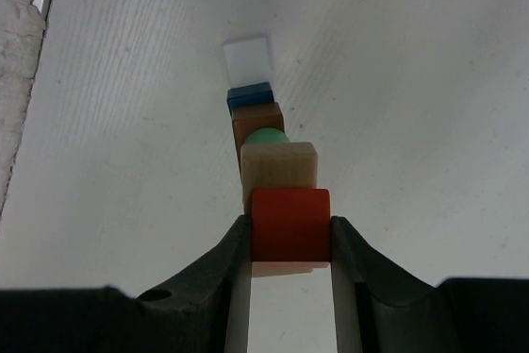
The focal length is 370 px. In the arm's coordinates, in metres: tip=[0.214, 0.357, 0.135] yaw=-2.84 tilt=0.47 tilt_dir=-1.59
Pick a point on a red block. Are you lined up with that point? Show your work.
Red block: at (289, 223)
Where the gripper would land: (295, 213)
Gap right in the picture ≈ -0.004 m
Gap up in the picture ≈ 0.002 m
Picture right, in the arm's axes = (cos(yaw), sin(yaw)) = (cos(-2.84), sin(-2.84)) = (-0.955, -0.297)
Picture up, in the arm's axes = (-sin(yaw), cos(yaw)) = (0.297, -0.955)
Move = gap right × picture right + gap up × picture up = -0.004 × (-0.955, -0.297) + 0.002 × (0.297, -0.955) = (0.004, -0.001) m
Target = tip + move = (0.214, 0.357) + (0.004, -0.001) = (0.218, 0.356) m
Distance to move = √(0.004² + (-0.001)²) = 0.004 m
Lined up (within 0.02 m)? 0.004 < 0.02, so yes
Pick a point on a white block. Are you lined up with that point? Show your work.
White block: at (248, 57)
Where the gripper would land: (295, 213)
Gap right in the picture ≈ -0.012 m
Gap up in the picture ≈ 0.040 m
Picture right, in the arm's axes = (cos(yaw), sin(yaw)) = (cos(-2.84), sin(-2.84)) = (-0.955, -0.297)
Picture up, in the arm's axes = (-sin(yaw), cos(yaw)) = (0.297, -0.955)
Move = gap right × picture right + gap up × picture up = -0.012 × (-0.955, -0.297) + 0.040 × (0.297, -0.955) = (0.023, -0.035) m
Target = tip + move = (0.214, 0.357) + (0.023, -0.035) = (0.237, 0.322) m
Distance to move = √(0.023² + (-0.035)²) = 0.042 m
Lined up (within 0.02 m)? 0.042 ≥ 0.02, so no
